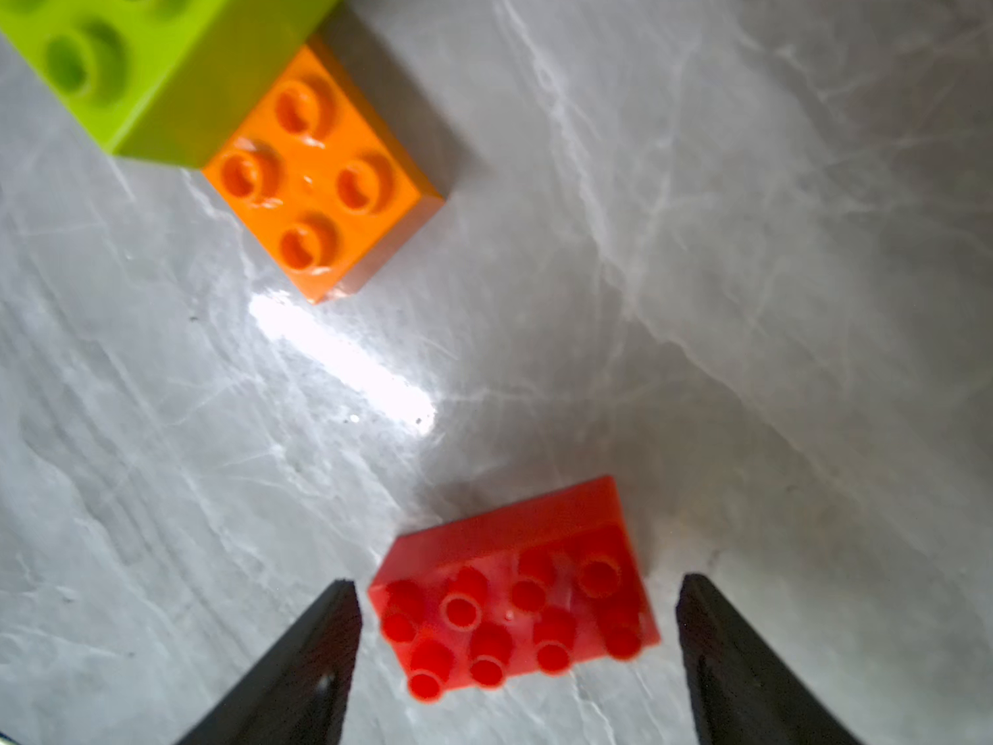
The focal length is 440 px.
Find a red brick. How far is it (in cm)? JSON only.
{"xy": [512, 609], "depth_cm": 9.7}
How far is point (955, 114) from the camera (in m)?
0.09
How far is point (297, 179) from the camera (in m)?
0.09
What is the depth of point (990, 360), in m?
0.10
